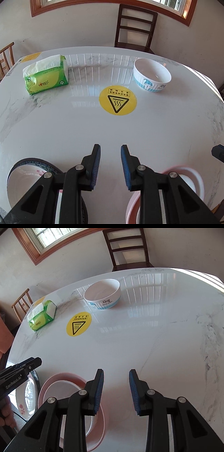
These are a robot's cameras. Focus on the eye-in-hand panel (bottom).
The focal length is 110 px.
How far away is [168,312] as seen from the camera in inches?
10.23

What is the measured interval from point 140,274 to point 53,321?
42.5cm

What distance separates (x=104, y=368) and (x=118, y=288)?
210 millimetres

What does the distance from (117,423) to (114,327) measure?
0.23 metres

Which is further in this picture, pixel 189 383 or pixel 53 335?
pixel 53 335

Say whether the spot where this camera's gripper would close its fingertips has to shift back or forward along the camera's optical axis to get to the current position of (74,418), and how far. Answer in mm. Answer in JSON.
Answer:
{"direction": "back", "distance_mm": 78}

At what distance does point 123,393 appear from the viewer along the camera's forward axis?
199 mm

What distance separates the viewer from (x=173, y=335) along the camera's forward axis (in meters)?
0.23

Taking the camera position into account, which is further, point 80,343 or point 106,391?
point 80,343

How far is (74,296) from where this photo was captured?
44.1 cm

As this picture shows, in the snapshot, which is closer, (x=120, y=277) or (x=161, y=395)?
(x=161, y=395)

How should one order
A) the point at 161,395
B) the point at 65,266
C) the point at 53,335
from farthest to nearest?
the point at 65,266
the point at 53,335
the point at 161,395

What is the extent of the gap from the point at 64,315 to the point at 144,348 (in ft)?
1.08

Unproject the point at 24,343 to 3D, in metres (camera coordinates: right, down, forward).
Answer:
(-0.460, 0.010, 0.419)

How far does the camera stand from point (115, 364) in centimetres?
23.6

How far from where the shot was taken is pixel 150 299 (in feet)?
0.98

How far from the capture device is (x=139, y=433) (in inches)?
5.76

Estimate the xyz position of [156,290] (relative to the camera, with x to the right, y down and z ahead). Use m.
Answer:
(0.149, -0.170, 0.314)

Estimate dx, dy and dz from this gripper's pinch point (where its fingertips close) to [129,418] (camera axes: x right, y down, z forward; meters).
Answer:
(0.029, 0.116, 0.041)

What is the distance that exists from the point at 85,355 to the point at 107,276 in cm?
39.8

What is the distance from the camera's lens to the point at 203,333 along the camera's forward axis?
20.0 cm

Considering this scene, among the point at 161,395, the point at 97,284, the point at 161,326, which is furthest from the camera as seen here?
the point at 97,284

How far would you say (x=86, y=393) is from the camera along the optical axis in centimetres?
7.6

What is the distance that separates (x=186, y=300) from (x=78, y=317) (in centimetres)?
36.8

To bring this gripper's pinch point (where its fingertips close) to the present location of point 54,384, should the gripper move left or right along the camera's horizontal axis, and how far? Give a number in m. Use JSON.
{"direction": "left", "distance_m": 0.113}

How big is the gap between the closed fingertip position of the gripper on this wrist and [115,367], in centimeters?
10.6

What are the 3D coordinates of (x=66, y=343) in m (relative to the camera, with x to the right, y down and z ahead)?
(-0.143, 0.009, 0.312)
